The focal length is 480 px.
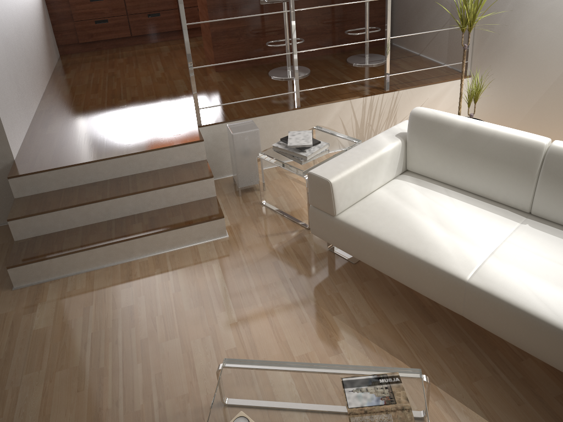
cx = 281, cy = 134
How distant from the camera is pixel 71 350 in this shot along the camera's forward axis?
2.24 metres

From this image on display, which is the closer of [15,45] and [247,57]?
[15,45]

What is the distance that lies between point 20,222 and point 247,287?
1392 mm

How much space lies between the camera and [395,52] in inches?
191

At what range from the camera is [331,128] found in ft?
12.4

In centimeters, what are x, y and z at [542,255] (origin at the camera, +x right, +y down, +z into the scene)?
(109, 51, 201)

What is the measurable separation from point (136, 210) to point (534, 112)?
2815mm

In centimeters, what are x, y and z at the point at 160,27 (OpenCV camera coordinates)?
(-150, -133, 597)

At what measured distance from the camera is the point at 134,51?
18.6 feet

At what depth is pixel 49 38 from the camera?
5.31 m

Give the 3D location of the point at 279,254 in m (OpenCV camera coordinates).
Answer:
(-0.01, 0.69, 2.77)

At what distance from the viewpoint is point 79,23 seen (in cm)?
568

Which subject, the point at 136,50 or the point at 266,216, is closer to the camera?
the point at 266,216

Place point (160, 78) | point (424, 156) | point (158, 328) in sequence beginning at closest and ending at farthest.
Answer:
point (158, 328) → point (424, 156) → point (160, 78)

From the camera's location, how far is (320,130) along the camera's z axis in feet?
11.0

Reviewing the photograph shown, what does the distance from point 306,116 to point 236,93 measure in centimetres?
70

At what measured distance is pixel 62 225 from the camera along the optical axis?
2.88 metres

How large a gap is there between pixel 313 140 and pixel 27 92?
7.89 ft

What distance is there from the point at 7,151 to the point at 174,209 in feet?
3.80

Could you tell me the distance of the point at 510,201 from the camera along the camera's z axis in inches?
92.0

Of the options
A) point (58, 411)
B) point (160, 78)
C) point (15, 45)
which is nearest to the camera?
point (58, 411)

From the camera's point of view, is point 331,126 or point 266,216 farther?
point 331,126

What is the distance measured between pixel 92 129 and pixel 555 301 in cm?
304
